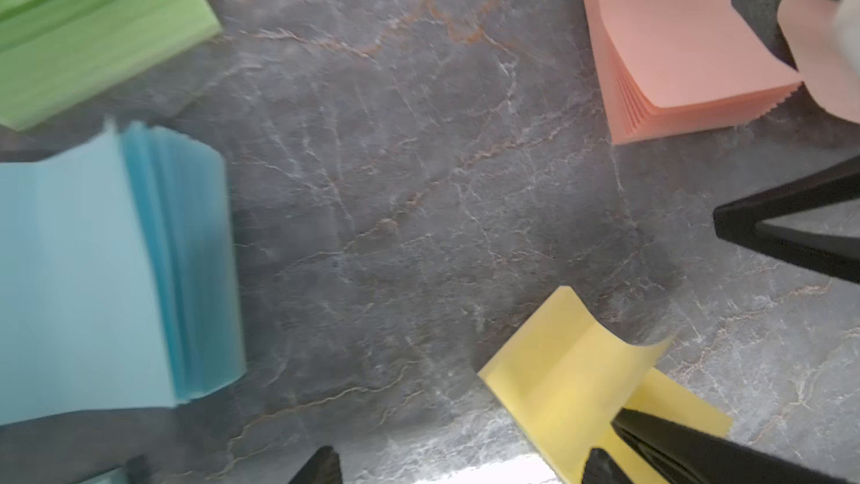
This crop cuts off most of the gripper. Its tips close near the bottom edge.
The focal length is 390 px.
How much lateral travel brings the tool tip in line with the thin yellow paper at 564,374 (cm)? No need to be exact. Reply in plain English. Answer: The arm's lateral step to align the jaws with the thin yellow paper at 564,374 is 4cm right.
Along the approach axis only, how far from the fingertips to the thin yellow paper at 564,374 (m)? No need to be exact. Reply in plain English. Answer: The forward offset of the thin yellow paper at 564,374 from the gripper's fingertips along the approach axis is 0.06m.
